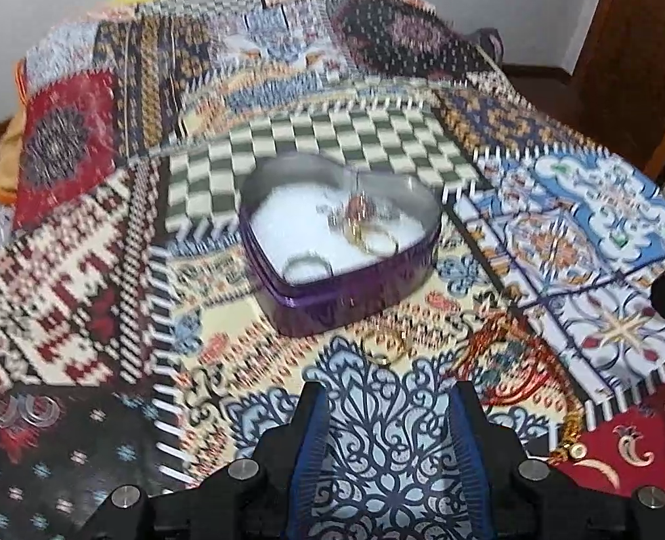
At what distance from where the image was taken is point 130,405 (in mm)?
157

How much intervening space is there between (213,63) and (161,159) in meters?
0.299

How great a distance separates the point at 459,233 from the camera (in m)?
0.226

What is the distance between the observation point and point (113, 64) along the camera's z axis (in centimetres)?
45.1

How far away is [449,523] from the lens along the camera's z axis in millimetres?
113

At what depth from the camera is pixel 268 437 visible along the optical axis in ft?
0.307

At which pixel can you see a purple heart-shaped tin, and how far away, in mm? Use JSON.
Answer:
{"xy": [350, 296], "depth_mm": 169}

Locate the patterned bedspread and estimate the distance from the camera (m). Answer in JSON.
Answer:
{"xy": [88, 290], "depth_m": 0.201}

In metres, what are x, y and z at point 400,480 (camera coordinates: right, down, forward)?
(0.022, 0.074, 0.127)

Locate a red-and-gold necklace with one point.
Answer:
(521, 362)

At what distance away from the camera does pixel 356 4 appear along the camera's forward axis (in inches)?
24.05

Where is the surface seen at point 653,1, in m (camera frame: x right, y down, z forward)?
(1.359, -1.264, 1.061)

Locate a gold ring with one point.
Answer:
(386, 346)

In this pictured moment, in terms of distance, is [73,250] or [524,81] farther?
[524,81]

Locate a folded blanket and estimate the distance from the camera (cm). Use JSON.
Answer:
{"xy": [337, 41], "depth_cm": 58.6}

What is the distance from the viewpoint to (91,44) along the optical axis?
1.440 ft

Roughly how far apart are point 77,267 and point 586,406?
27.4 cm

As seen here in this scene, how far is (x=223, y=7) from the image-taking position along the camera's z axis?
61.8 cm

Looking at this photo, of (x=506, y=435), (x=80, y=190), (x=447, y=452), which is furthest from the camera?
(x=80, y=190)

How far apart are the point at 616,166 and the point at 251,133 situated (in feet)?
1.006

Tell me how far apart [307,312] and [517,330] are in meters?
0.099

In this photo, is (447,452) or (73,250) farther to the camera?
(73,250)
